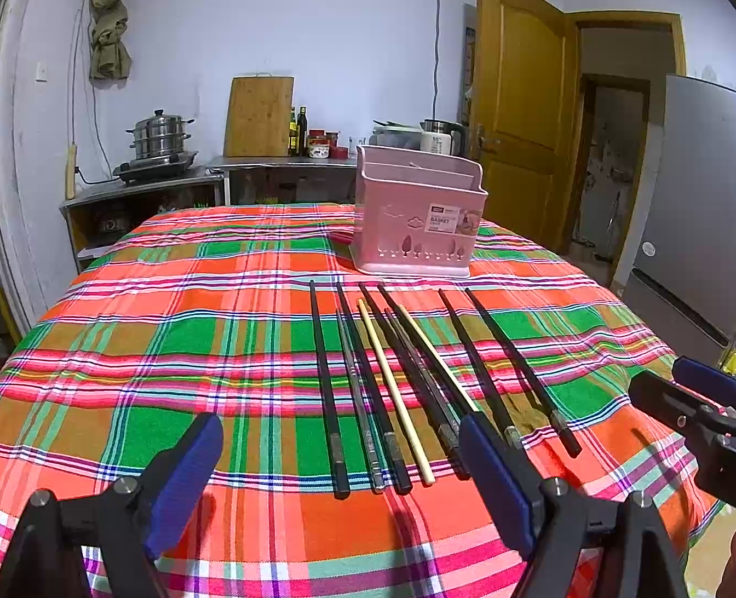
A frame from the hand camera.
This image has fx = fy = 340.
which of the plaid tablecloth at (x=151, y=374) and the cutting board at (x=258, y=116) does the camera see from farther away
The farther one is the cutting board.

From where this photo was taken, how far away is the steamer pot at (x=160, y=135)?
109 cm, roughly.

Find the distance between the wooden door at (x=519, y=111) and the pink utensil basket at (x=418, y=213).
165 cm or so.

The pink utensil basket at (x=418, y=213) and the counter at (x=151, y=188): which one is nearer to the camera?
It looks like the pink utensil basket is nearer.

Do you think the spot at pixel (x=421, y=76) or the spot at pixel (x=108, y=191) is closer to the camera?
The spot at pixel (x=108, y=191) is closer.

